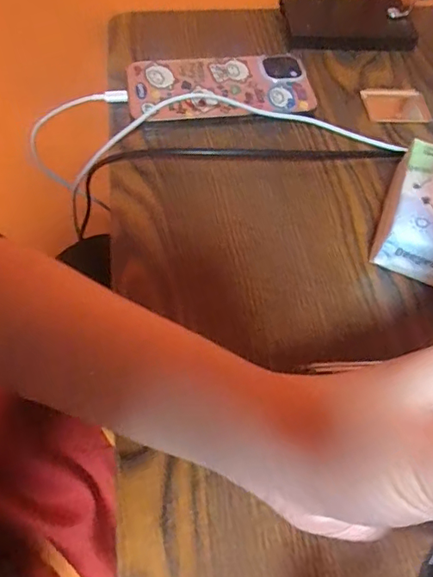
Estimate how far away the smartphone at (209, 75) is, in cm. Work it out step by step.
Opposite edges: (127, 94), (310, 84)
Actual size across the line of sight ≈ 13.7 cm
Size in pixels = sqrt((310 - 127)^2 + (94 - 84)^2) = 183 px
Focal length ≈ 500 px
Distance = focal length * actual size / size in pixels = 500 * 13.7 / 183 = 37.4 cm
